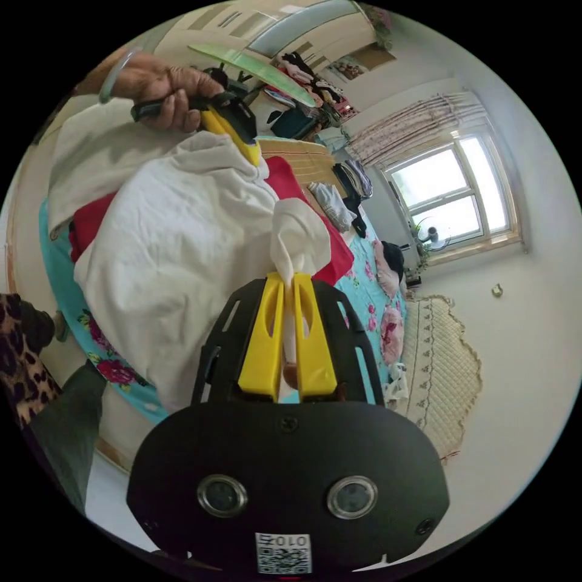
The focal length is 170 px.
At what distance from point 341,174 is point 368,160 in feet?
4.139

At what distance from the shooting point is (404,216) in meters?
2.307

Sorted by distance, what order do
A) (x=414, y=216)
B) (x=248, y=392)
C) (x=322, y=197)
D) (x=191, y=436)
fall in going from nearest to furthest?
(x=191, y=436) < (x=248, y=392) < (x=322, y=197) < (x=414, y=216)

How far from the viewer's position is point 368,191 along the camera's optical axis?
1.468 meters

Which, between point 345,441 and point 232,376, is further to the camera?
point 232,376

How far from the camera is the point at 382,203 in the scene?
7.766ft

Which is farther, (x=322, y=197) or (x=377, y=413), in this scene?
(x=322, y=197)

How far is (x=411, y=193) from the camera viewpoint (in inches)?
90.15

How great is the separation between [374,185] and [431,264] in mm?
1778

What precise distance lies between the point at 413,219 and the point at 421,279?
1.129m

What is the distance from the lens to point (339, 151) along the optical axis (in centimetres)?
205.7

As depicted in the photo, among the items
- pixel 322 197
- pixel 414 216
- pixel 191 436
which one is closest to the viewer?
pixel 191 436

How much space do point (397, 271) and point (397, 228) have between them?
4.187ft

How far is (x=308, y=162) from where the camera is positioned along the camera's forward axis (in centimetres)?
117.3

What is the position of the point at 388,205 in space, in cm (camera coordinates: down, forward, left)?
(-152.7, 235.1, -166.7)

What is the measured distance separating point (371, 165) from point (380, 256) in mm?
1744

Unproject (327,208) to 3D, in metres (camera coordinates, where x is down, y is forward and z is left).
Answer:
(-0.610, 1.080, -0.261)

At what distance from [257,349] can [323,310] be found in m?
0.041

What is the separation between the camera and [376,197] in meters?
2.348

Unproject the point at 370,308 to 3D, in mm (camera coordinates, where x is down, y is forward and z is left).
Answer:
(106, 1352, -685)

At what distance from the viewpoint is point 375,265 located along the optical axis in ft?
5.416

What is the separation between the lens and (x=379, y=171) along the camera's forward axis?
2.104m

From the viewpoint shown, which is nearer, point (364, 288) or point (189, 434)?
point (189, 434)
